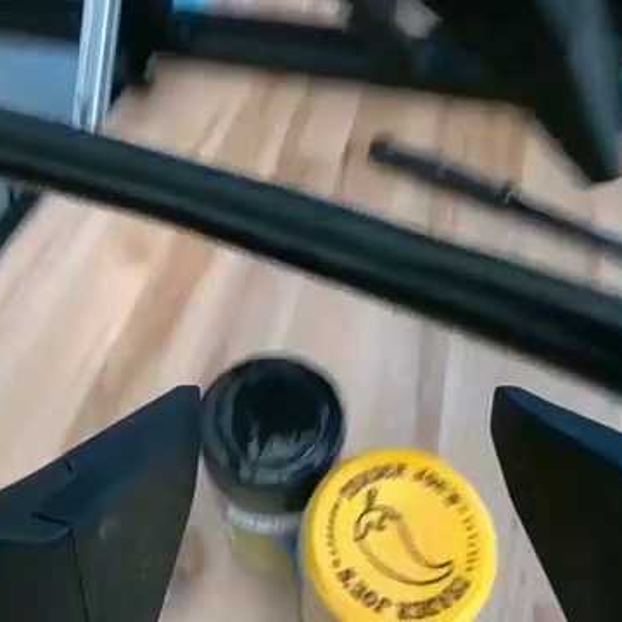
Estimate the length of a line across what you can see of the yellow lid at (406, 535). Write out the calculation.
Physical size ≈ 4.8 cm
Opposite edges: (301, 535), (493, 535)
Size in pixels = 493 - 301 = 192 px
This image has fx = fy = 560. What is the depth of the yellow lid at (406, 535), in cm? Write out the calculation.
Depth = focal length · physical size / size in pixels = 560 · 4.8 / 192 = 14.0 cm
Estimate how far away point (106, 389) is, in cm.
28.8
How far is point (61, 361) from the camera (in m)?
0.298
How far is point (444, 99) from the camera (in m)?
0.453
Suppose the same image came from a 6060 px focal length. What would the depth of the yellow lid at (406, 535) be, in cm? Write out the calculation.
Depth = focal length · physical size / size in pixels = 6060 · 4.8 / 192 = 151.5 cm
